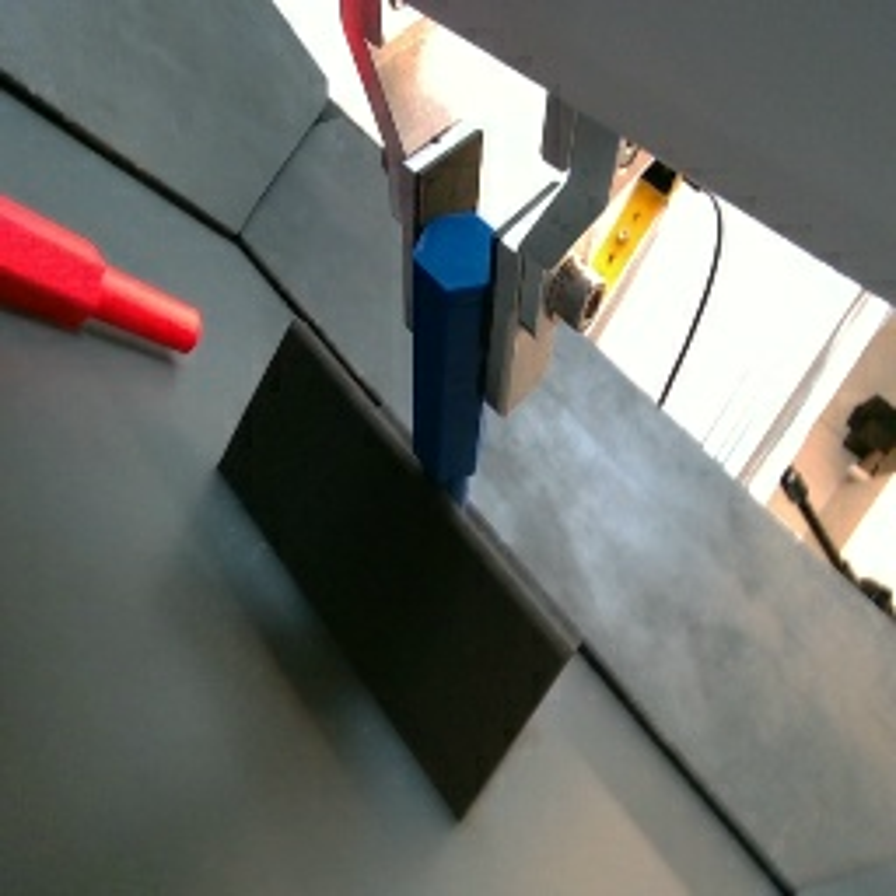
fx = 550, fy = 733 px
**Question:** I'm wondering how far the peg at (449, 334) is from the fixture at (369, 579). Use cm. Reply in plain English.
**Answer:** The real-world distance between the fixture and the peg is approximately 6.8 cm.

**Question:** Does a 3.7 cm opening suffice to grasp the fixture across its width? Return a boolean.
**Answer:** false

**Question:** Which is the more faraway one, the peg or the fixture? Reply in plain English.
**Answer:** In terms of distance to the camera, between the peg and the fixture the larger belongs to the fixture.

